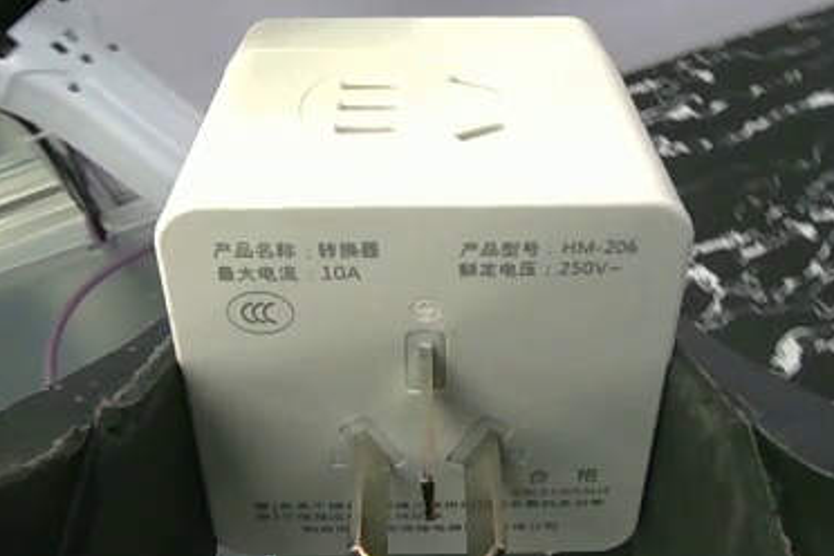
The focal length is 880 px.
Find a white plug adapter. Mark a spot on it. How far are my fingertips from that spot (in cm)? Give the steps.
Where the fingertips would meet: pixel (424, 301), depth: about 14.9 cm
White plug adapter: pixel (422, 232), depth: about 9.4 cm
Forward = object depth - fingertip depth = 9.4 - 14.9 = -5.5 cm
Right of the fingertips: about 0.0 cm
Down from the fingertips: about -1.5 cm
Distance = sqrt(forward^2 + right^2 + down^2) = sqrt((-5.5)^2 + 0.0^2 + (-1.5)^2) = 5.7 cm
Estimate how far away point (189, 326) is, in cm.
10.1
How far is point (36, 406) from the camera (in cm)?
9.1
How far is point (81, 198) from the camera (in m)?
0.82
